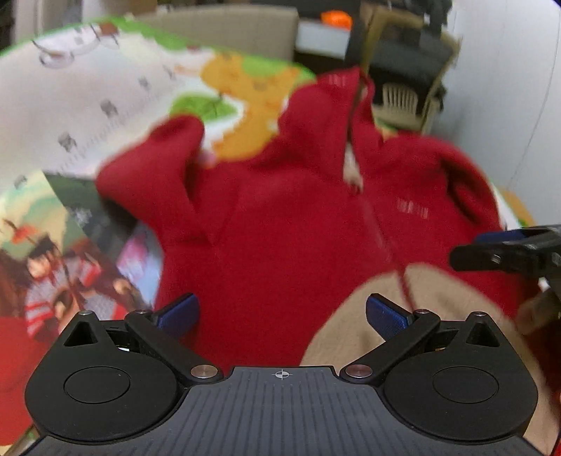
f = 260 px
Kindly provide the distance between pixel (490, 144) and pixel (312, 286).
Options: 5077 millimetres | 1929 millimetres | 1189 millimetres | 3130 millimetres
1189 millimetres
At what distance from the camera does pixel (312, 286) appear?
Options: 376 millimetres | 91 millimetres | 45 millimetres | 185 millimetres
185 millimetres
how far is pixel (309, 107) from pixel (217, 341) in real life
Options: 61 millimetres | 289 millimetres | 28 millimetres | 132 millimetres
289 millimetres
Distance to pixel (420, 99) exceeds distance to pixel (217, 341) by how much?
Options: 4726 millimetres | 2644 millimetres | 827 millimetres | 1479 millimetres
827 millimetres
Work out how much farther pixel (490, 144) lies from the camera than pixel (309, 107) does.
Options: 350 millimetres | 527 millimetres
527 millimetres
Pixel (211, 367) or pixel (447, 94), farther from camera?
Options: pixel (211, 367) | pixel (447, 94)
pixel (447, 94)
